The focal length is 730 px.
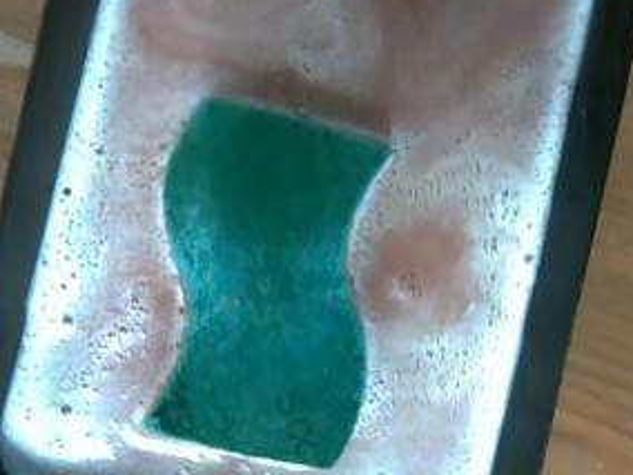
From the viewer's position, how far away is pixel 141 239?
0.853ft

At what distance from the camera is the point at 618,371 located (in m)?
0.283

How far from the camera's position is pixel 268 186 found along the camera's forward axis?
0.862 feet

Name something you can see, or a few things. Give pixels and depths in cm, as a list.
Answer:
- green sponge (273, 282): 26.3 cm

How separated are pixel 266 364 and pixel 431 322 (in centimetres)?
6.3

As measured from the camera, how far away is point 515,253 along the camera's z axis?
27.2 cm

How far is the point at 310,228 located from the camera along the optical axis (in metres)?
0.263

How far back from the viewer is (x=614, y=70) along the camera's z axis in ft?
0.877

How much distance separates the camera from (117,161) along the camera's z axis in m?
0.259

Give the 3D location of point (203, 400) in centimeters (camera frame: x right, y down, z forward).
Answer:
(-3.9, 5.8, 26.2)

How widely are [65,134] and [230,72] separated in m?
0.060

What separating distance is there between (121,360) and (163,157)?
0.072 meters

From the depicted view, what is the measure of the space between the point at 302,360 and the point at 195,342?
0.038 m

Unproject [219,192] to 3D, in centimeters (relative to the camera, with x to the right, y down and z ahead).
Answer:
(-3.3, -1.5, 26.2)

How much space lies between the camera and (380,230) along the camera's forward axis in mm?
269
